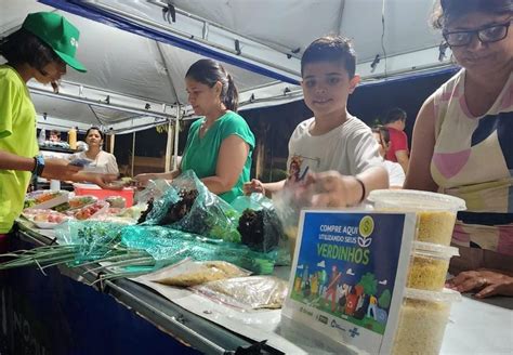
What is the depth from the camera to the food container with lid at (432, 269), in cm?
48.6
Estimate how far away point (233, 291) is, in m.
0.714
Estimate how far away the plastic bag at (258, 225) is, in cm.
95.7
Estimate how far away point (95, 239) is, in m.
1.045
